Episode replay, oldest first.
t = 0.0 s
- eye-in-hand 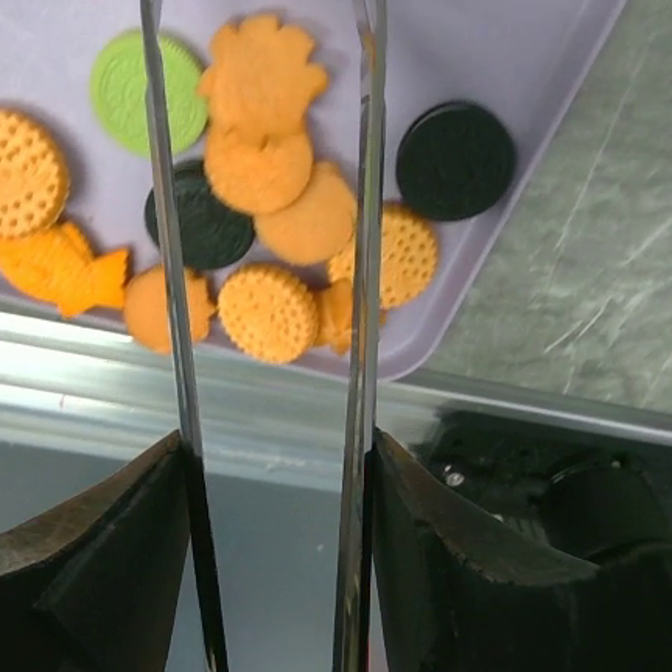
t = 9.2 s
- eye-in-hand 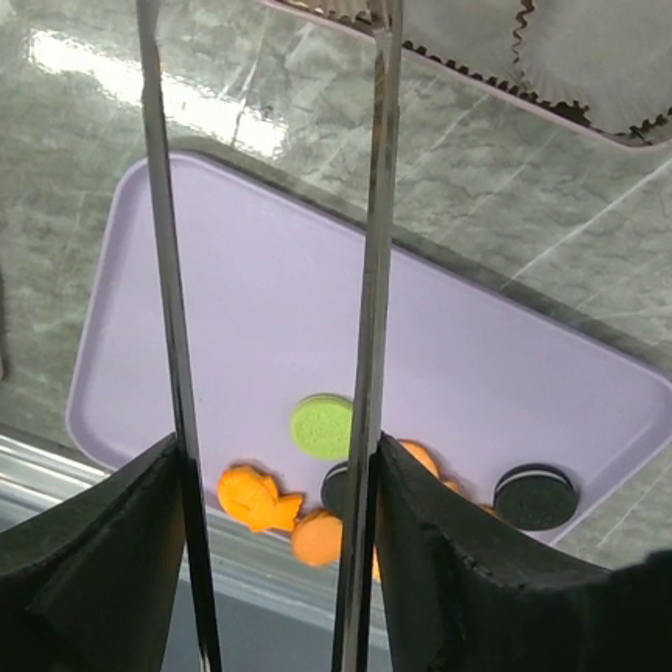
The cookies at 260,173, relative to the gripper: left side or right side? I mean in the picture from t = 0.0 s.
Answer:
I'd say left.
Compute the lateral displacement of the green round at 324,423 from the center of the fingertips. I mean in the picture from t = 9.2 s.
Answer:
Around 0.018 m to the right.
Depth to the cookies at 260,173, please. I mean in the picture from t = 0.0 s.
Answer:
0.230 m, roughly.
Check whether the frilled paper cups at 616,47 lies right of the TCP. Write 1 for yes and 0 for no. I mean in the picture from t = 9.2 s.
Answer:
1
